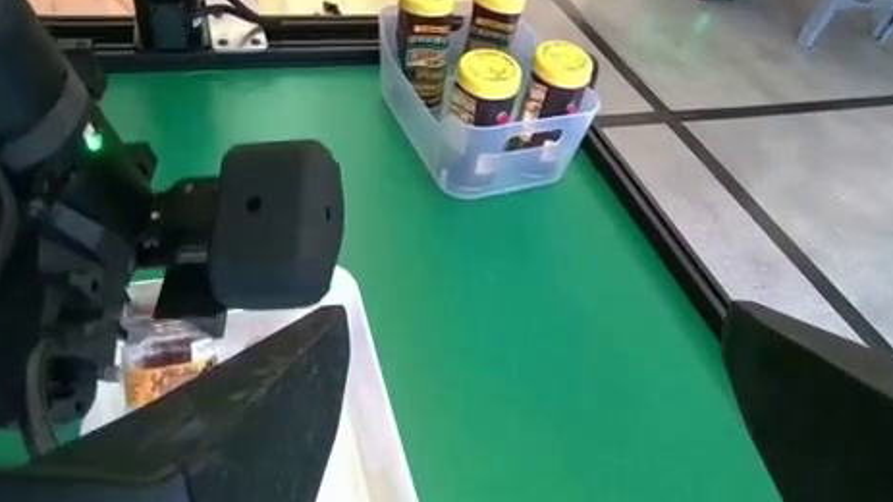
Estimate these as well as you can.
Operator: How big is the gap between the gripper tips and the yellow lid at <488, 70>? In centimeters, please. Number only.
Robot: 39.0
